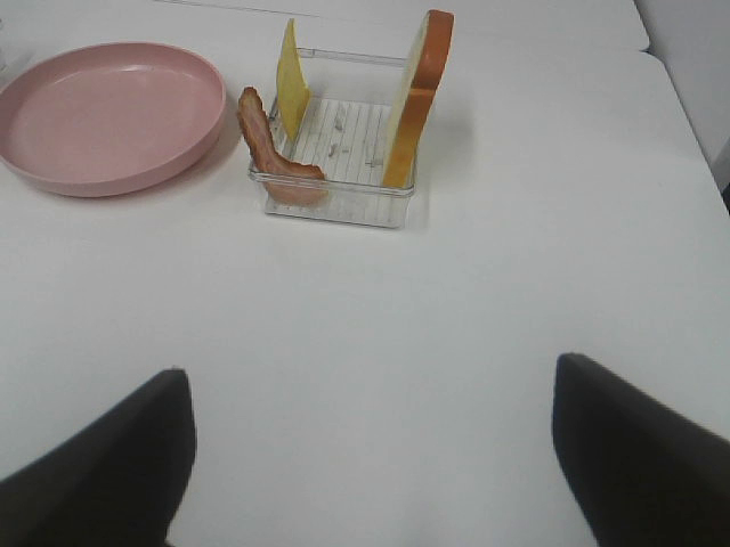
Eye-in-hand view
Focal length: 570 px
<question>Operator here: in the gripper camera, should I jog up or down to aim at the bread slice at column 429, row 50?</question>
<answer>up</answer>
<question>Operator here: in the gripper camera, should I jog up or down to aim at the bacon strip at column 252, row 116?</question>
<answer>up</answer>
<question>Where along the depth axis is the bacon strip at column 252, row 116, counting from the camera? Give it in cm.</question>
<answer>approximately 43.8 centimeters</answer>
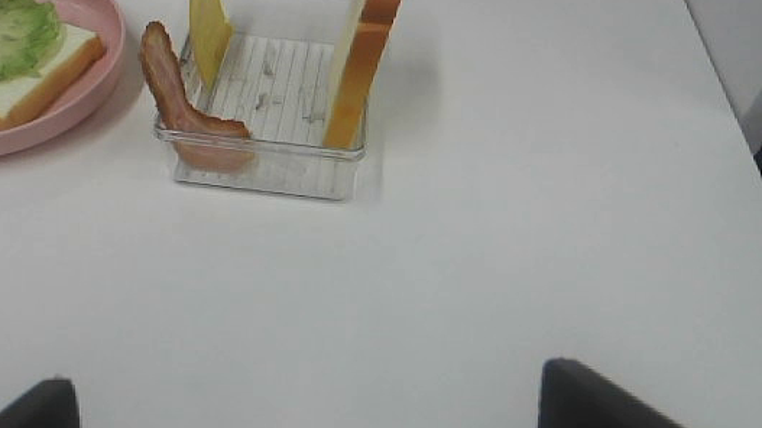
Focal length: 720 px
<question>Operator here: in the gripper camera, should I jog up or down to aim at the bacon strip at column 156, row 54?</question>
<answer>up</answer>
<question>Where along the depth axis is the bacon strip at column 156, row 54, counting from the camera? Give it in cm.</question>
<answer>approximately 43.6 centimeters</answer>
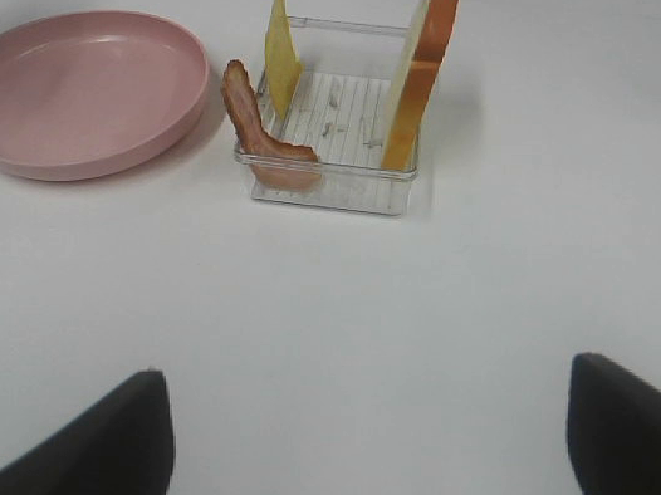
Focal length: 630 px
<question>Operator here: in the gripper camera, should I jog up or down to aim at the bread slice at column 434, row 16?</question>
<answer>up</answer>
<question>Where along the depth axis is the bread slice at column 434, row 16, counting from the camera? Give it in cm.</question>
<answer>approximately 41.7 centimeters</answer>
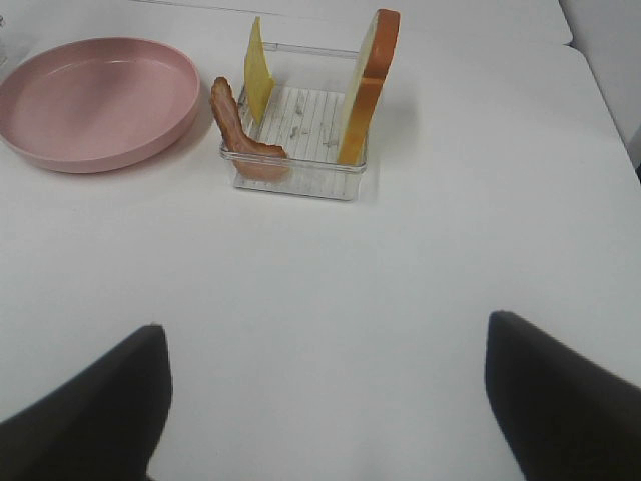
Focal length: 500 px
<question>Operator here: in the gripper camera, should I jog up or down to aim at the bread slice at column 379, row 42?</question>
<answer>up</answer>
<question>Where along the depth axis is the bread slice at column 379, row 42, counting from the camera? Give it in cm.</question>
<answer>approximately 41.7 centimeters</answer>
